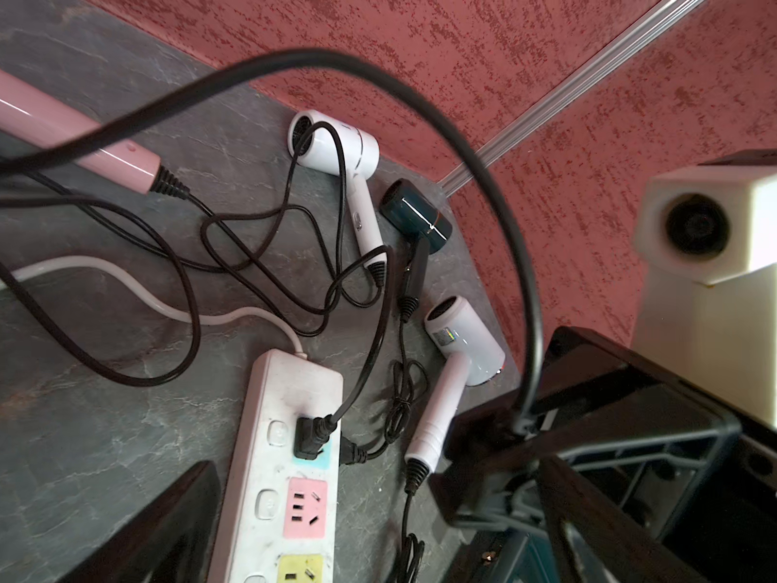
Taking error as where the robot ended minus where it should be, in image x increasing rightward: if it should be at the smooth pink plastic blow dryer but ended at the power strip, is the error positive or negative? Return JSON.
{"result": "positive"}
If I nudge the power strip closer to the smooth pink plastic blow dryer, which way does it travel in the photo, right or left? Return JSON.
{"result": "left"}
If the picture were flipped upside down, would the smooth pink plastic blow dryer be above the power strip? Return JSON.
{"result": "no"}
